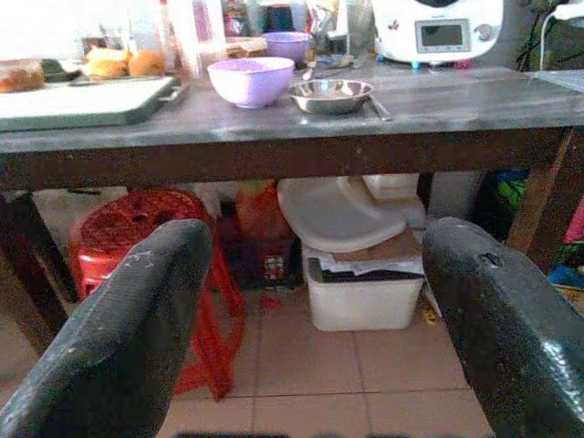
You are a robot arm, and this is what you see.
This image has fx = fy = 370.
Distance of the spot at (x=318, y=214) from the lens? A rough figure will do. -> It's 1.08 m away.
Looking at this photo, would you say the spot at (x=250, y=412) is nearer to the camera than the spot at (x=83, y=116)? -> No
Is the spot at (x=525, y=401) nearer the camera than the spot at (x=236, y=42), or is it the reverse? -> Should be the spot at (x=525, y=401).
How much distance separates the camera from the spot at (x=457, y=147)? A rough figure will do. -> Depth: 0.52 m.
